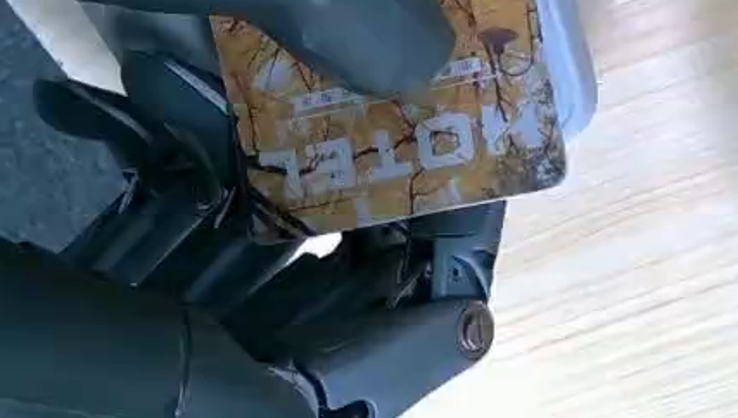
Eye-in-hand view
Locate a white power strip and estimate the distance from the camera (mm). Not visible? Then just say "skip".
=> skip
